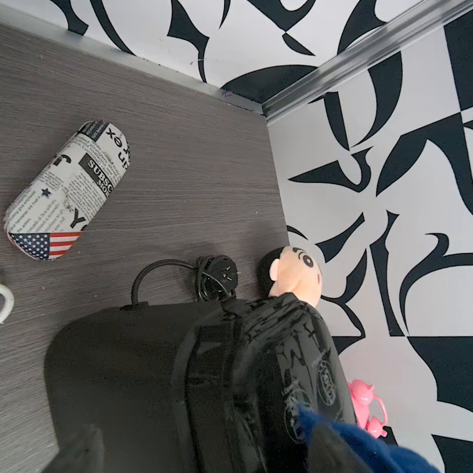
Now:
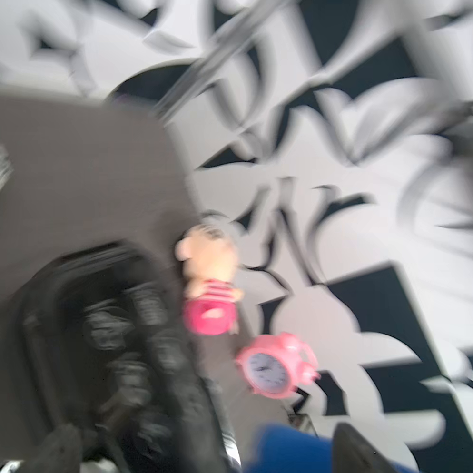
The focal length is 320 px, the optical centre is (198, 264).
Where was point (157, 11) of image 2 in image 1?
[306, 8]
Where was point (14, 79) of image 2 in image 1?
[145, 53]
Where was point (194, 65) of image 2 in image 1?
[317, 71]
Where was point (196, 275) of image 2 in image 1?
hidden
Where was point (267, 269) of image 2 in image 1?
[342, 303]
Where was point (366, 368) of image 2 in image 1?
[437, 439]
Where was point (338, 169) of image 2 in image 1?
[460, 219]
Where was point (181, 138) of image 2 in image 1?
[278, 144]
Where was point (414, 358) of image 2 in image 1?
out of view
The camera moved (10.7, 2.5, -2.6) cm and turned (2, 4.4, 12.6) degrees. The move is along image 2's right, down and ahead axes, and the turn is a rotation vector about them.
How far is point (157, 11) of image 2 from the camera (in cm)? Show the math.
Match in image 1: (306, 8)
Lens distortion: small, but non-square pixels can throw off triangulation
Estimated depth ≈ 50.8 cm
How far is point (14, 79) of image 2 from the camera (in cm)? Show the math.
Match in image 1: (145, 53)
Lens distortion: small, but non-square pixels can throw off triangulation
Estimated depth ≈ 48.8 cm
